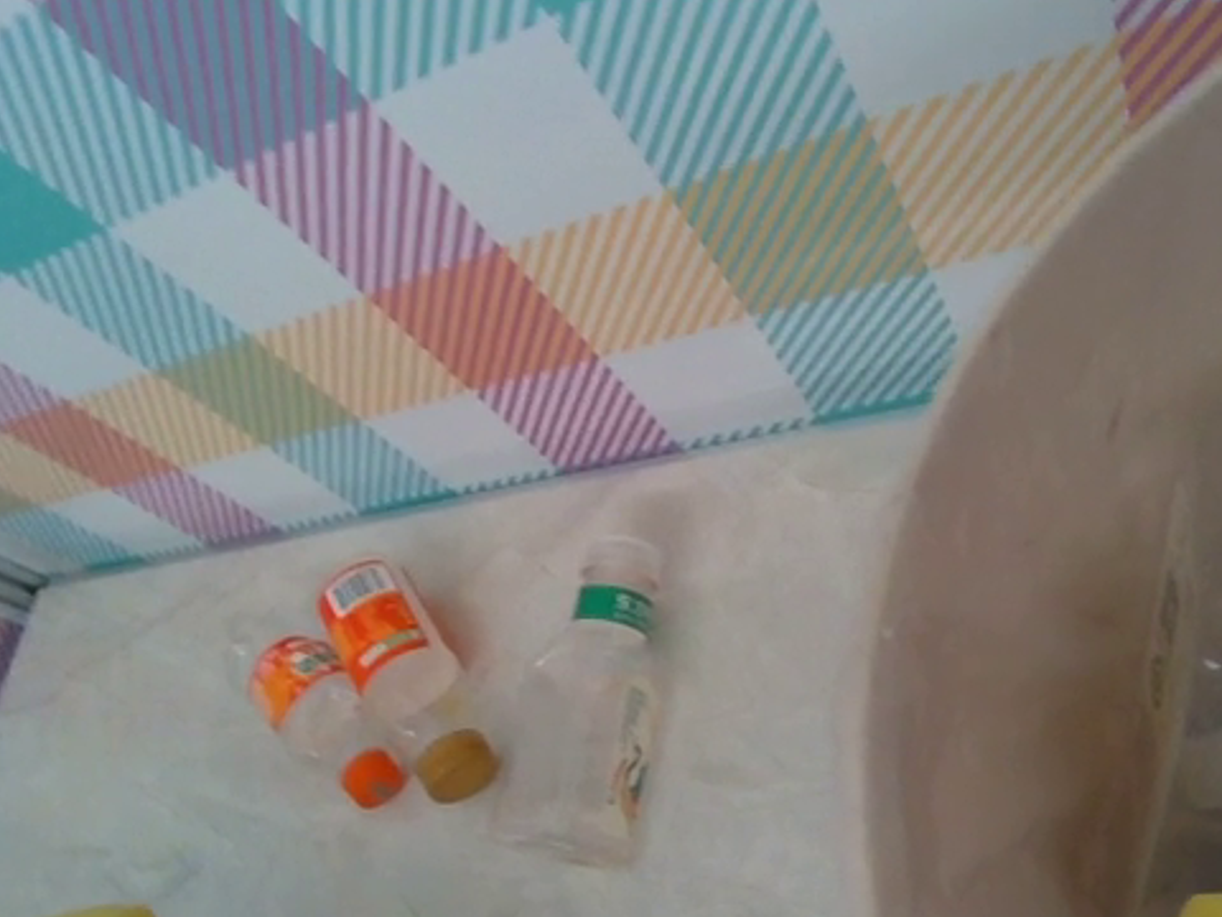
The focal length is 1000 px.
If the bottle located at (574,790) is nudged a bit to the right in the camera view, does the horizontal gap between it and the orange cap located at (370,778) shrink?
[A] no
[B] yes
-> [A] no
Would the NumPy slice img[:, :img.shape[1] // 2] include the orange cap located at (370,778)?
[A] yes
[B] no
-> [A] yes
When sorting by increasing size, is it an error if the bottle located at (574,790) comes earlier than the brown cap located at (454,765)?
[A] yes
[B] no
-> [A] yes
